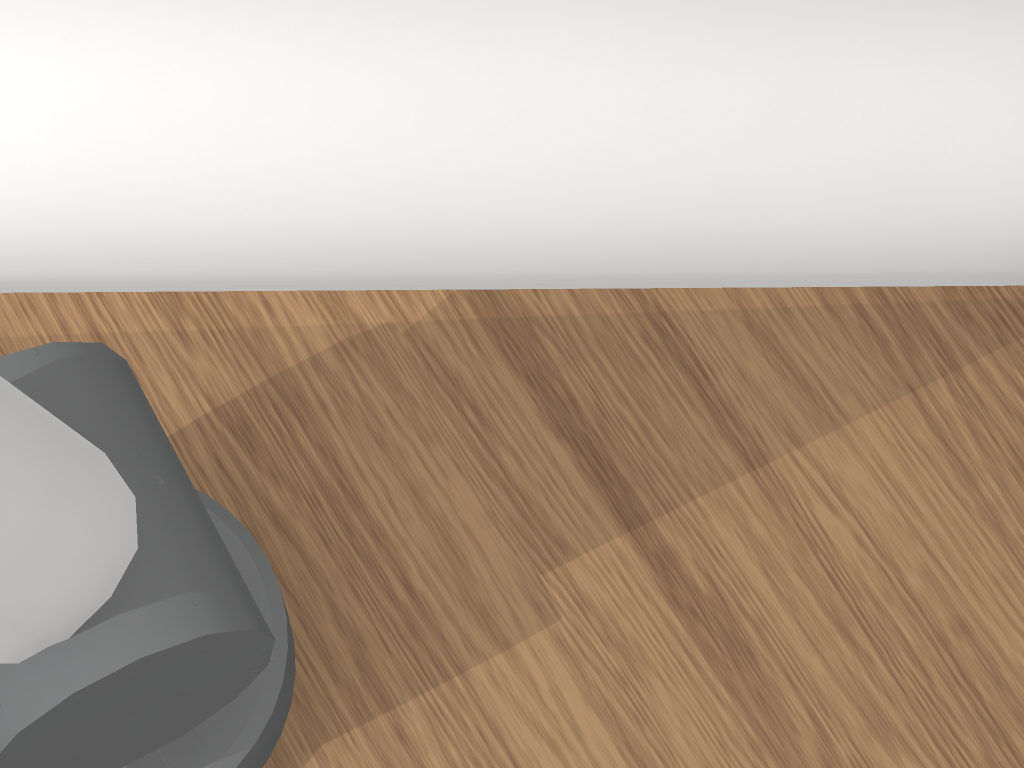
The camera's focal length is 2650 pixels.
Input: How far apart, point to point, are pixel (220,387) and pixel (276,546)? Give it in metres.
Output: 0.054
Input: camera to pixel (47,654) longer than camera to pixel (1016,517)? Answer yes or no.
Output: no
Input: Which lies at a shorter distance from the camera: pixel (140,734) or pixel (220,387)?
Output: pixel (140,734)
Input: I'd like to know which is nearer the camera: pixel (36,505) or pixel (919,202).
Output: pixel (919,202)
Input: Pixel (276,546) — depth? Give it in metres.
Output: 0.792
